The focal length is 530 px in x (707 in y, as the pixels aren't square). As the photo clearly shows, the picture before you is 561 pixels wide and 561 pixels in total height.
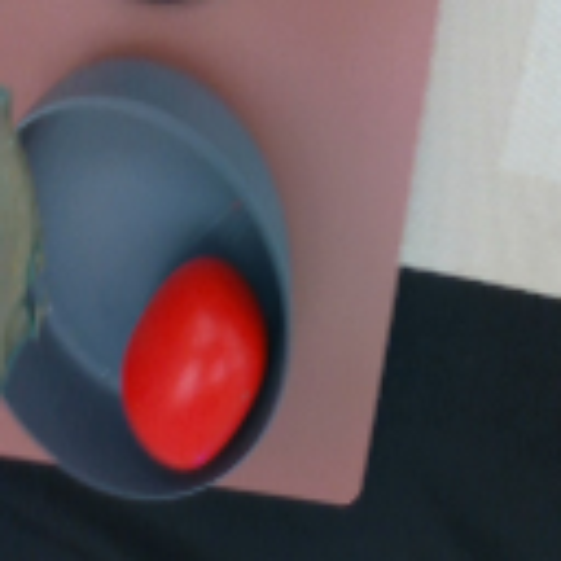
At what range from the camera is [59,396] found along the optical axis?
0.259 m

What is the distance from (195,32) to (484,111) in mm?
136

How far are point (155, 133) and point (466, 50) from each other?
14.1cm

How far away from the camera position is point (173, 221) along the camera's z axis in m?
0.249

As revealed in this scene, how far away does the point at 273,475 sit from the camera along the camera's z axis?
0.291m

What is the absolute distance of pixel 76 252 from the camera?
25.2 centimetres

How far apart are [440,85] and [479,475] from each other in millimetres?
191

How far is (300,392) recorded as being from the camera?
0.276 meters

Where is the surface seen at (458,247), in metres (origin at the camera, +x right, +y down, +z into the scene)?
(0.092, -0.015, 0.278)

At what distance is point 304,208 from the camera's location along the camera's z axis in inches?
9.61

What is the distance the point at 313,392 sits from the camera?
0.904ft

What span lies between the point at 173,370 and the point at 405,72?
0.137 m

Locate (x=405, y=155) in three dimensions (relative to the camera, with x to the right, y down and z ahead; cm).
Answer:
(5.5, -4.3, 23.8)

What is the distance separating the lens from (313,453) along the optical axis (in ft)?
0.944

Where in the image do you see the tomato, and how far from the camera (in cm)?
[195,361], 22.7 cm
